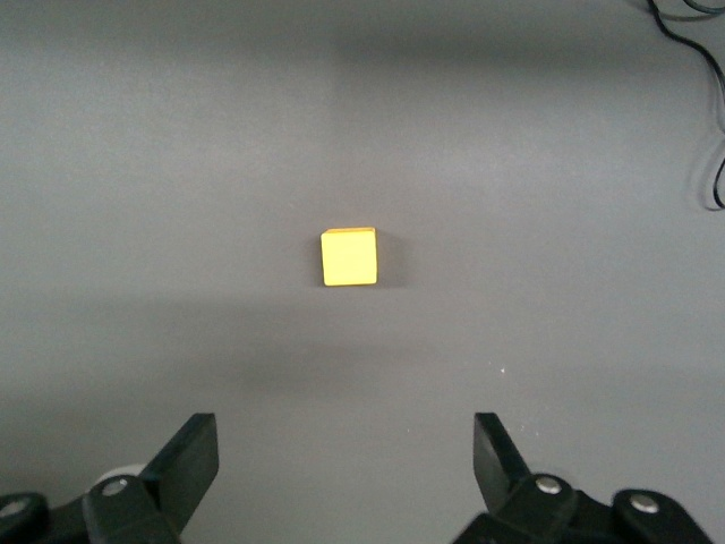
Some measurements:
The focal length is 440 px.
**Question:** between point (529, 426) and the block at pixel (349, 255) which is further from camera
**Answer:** point (529, 426)

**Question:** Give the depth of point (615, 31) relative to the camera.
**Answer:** about 42.2 cm

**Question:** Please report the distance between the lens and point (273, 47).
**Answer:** about 43.3 cm

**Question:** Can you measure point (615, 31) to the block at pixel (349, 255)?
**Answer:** about 33.9 cm

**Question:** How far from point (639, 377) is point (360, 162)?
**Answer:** about 38.5 cm

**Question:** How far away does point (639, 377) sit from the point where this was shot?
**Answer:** about 48.1 cm

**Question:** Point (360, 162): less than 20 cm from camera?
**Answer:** no

